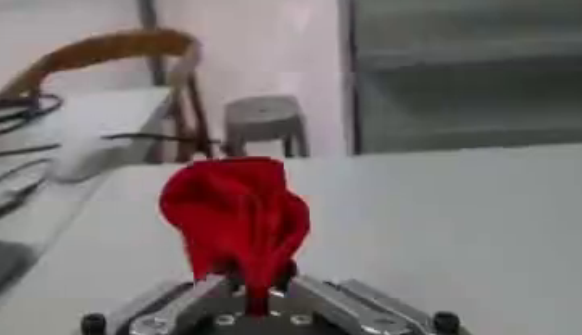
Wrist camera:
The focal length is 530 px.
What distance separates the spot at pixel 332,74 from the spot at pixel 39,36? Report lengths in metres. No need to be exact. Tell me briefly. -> About 1.1 m, straight-line.
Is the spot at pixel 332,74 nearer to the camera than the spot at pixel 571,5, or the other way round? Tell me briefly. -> Closer: the spot at pixel 571,5
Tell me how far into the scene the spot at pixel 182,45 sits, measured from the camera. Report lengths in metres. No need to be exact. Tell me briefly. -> Approximately 1.7 m.
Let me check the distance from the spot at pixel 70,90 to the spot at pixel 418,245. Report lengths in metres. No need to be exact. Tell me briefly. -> roughly 1.8 m
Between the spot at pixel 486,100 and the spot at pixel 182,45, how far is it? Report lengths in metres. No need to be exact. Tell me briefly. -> I'd say 0.9 m.
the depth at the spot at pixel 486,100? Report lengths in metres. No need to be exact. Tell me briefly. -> 1.7 m or so.
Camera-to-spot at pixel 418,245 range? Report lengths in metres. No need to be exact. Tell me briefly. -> Approximately 0.5 m.
